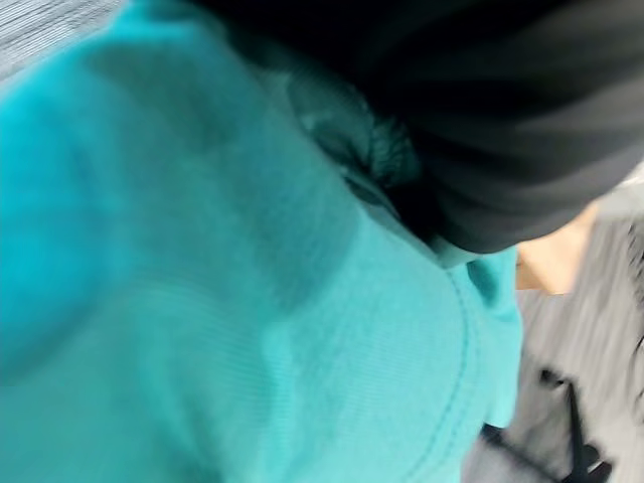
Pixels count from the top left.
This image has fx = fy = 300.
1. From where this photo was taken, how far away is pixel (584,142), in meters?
Somewhere near 0.058 meters.
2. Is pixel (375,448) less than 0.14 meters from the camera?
yes
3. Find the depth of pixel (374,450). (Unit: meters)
Roughly 0.070 meters.
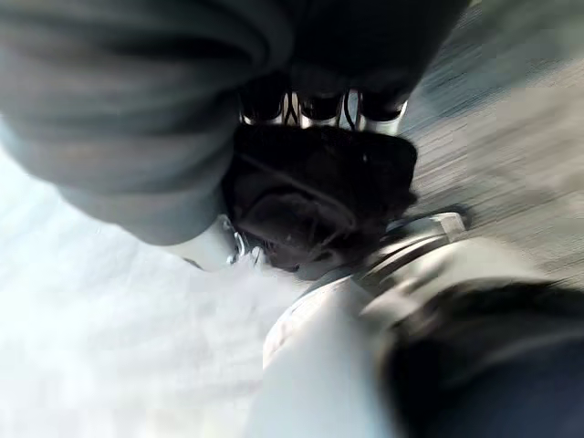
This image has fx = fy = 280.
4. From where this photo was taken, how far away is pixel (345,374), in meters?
Somewhere near 0.066 meters.
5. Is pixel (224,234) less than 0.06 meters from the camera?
no
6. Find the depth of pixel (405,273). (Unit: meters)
Roughly 0.126 meters.
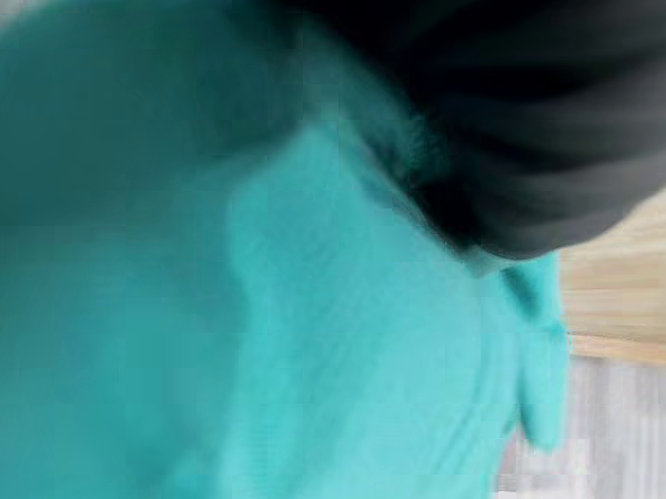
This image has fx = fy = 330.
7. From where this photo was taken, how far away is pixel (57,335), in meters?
Somewhere near 0.050 meters.
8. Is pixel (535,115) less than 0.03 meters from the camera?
no
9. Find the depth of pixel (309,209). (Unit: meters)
Roughly 0.066 meters.
